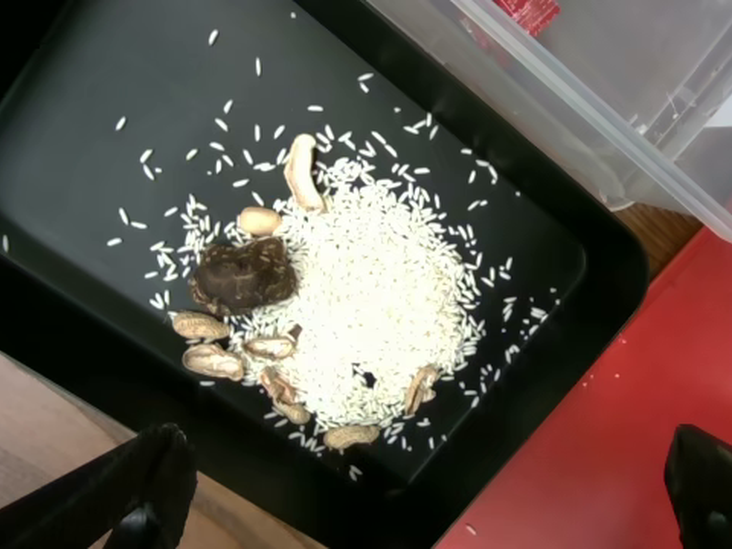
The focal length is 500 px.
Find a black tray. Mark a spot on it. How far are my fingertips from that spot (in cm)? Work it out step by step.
Where the fingertips would meet: pixel (425, 451), depth: about 9.5 cm
Black tray: pixel (122, 63), depth: about 20.4 cm
Ahead = object depth - fingertip depth = 20.4 - 9.5 = 10.9 cm
Right of the fingertips: about -12.7 cm
Down from the fingertips: about -12.2 cm
Total distance = sqrt(ahead^2 + right^2 + down^2) = sqrt(10.9^2 + (-12.7)^2 + (-12.2)^2) = 20.7 cm
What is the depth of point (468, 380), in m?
0.247
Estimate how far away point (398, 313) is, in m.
0.232
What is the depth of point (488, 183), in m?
0.227
